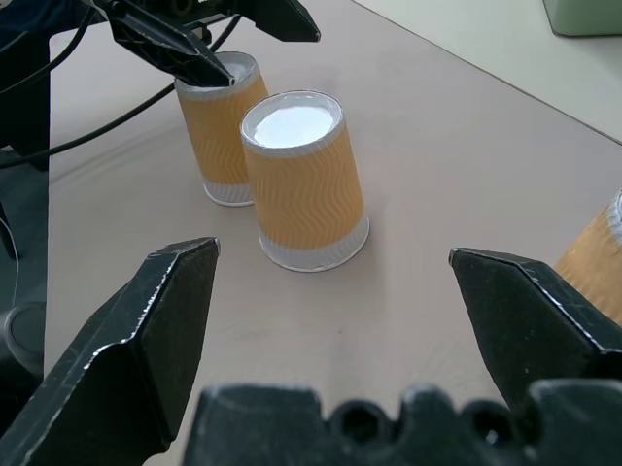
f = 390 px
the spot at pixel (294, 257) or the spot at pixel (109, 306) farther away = spot at pixel (294, 257)
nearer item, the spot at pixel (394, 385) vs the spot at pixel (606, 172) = spot at pixel (394, 385)
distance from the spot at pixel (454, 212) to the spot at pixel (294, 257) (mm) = 114
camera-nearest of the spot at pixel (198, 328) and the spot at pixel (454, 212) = spot at pixel (198, 328)
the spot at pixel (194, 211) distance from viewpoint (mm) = 288
